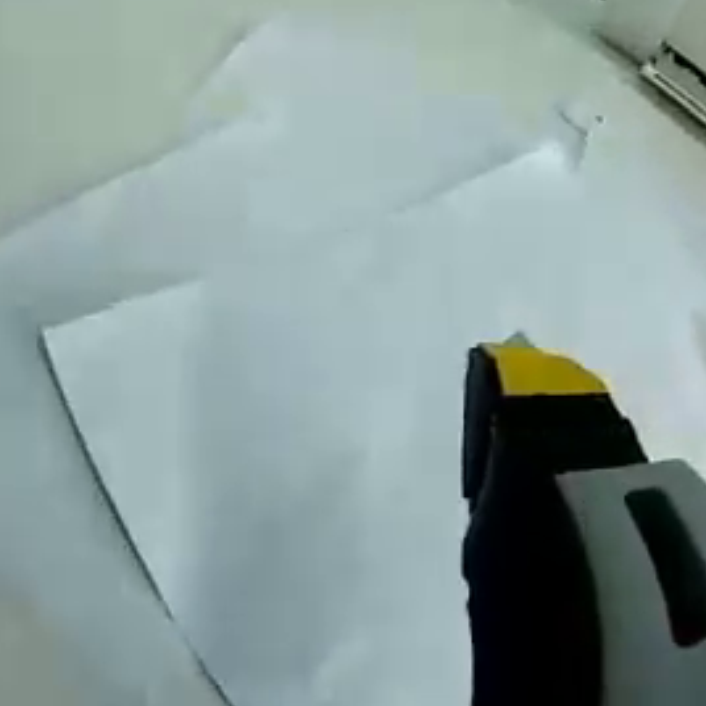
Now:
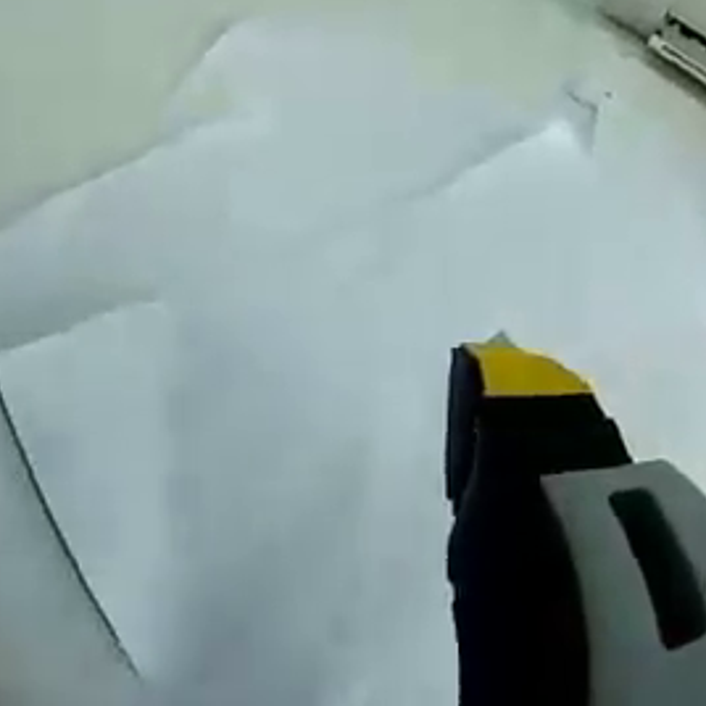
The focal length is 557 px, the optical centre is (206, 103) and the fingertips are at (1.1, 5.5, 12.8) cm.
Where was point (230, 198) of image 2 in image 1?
[248, 199]
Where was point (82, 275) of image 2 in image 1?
[109, 267]
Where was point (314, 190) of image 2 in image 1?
[324, 195]
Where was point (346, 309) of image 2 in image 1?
[352, 309]
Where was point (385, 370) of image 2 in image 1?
[385, 371]
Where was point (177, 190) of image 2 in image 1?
[196, 189]
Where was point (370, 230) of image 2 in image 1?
[373, 236]
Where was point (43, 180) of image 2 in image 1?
[64, 174]
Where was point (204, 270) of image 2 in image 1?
[224, 264]
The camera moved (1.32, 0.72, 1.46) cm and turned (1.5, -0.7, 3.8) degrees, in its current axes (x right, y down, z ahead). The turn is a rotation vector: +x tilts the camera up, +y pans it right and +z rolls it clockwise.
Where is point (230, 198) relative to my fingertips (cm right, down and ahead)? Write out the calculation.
In image 1: (248, 199)
Lens distortion: small
Without the rotation = (248, 199) rotated by (-1.5, 0.7, -3.8) degrees = (262, 211)
Shift in x = 262 - 230 = 32 px
Pixels from centre = 262 - 206 = 56 px
Depth = (focal length * move right - pixels from centre * move ahead) / shift = (557 * 1.32 - 56 * 1.46) / 32 = (735.24 - 81.76) / 32 = 653.48 / 32 = 20.4 cm
Right of the camera = (x - centre x) * depth / focal length = (230 - 206) * 20.4 / 557 = 0.9 cm
Down from the camera = (y - centre y) * depth / focal length = (198 - 103) * 20.4 / 557 = 3.5 cm
Offset = (right, down, depth) - fingertips = (0.9, 3.5, 20.4) - (1.1, 5.5, 12.8) = (-0.2, -2.0, 7.6) cm
Is that point where the fingertips would close? no
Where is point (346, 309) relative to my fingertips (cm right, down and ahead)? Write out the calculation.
In image 1: (352, 309)
Lens distortion: too large to triangulate
Estimated depth: about 16.0 cm
Right of the camera: about 4.3 cm
Down from the camera: about 6.4 cm
Offset = (right, down, depth) - fingertips = (4.3, 6.4, 16.0) - (1.1, 5.5, 12.8) = (3.2, 0.9, 3.2) cm
Is that point where the fingertips would close? no
